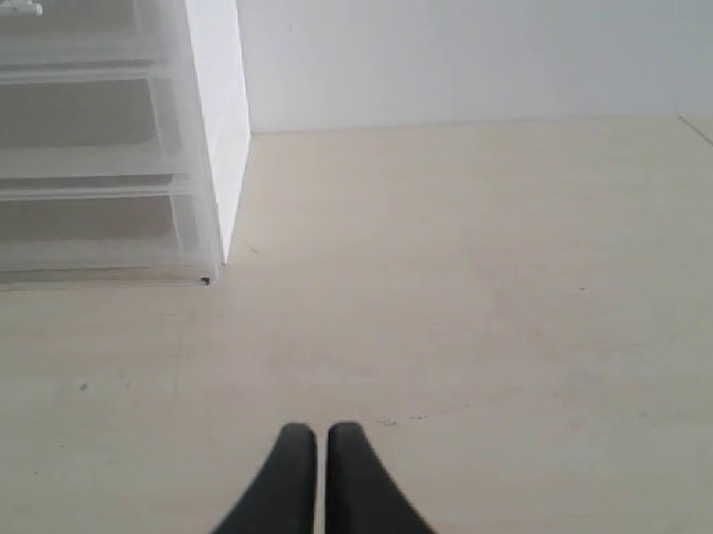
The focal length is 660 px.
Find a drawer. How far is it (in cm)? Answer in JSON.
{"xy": [58, 127], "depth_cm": 41.2}
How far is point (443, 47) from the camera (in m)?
0.62
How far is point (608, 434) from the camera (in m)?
0.34
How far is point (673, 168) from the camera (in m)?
0.57
